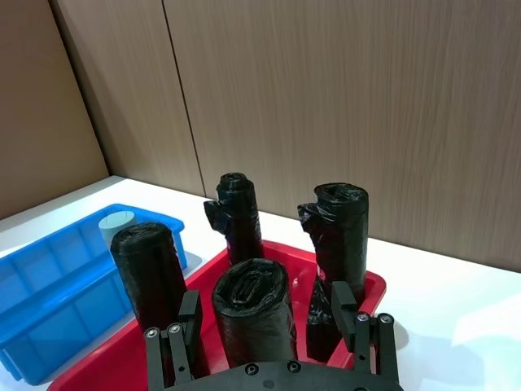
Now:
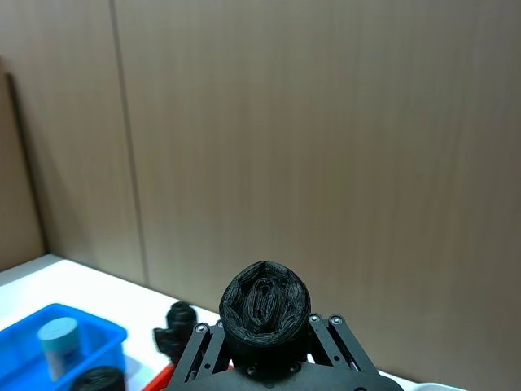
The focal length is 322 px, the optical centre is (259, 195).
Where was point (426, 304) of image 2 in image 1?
out of view
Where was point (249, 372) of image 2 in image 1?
on the gripper
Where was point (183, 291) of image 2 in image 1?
hidden
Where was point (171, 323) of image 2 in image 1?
[224, 193]
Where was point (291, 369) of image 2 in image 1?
on the gripper
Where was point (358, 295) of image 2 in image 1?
[450, 171]
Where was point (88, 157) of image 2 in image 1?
[132, 62]
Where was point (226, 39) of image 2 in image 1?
out of view
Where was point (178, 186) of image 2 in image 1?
[226, 73]
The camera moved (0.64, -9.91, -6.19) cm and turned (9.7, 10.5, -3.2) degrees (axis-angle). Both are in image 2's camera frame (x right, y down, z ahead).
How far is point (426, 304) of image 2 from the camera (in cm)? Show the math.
In image 1: out of view, so can't triangulate
Depth ≈ 43.0 cm
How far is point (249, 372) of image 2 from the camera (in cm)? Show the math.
In image 1: it moves with the camera, so can't triangulate
Depth ≈ 11.7 cm
